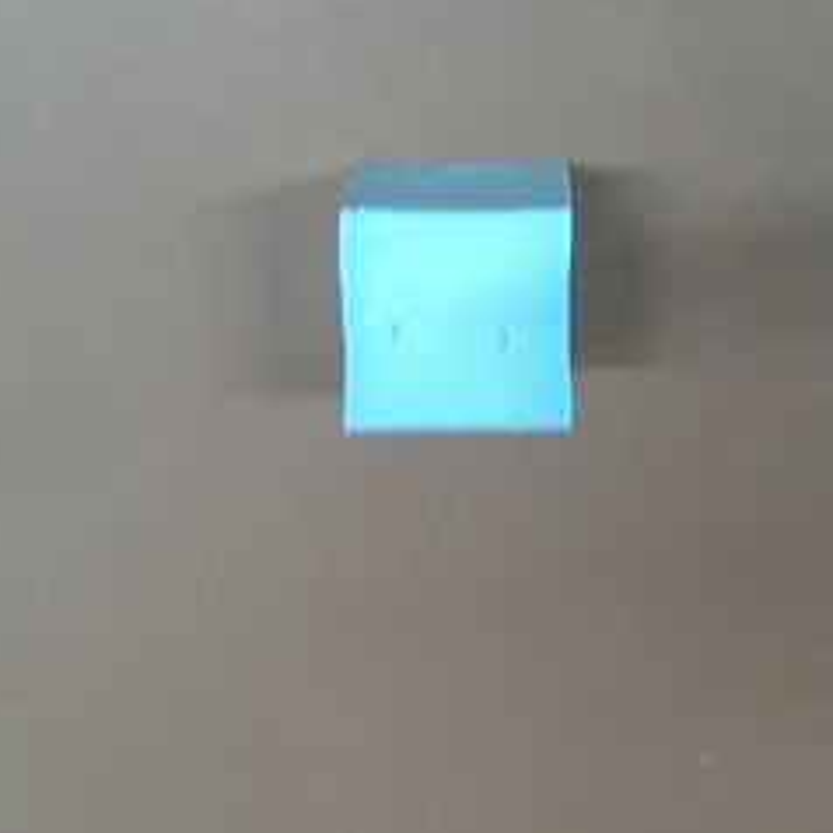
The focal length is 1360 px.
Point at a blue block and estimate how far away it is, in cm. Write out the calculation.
Pixel: (449, 246)
Endpoints: (344, 295), (568, 295)
Span in the image = 568 - 344 = 224 px
Physical span ~ 5.7 cm
Distance = focal length * physical span / span in the image = 1360 * 5.7 / 224 = 34.6 cm
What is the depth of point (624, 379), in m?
0.41
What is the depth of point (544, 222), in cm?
33.7
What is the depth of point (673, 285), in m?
0.40
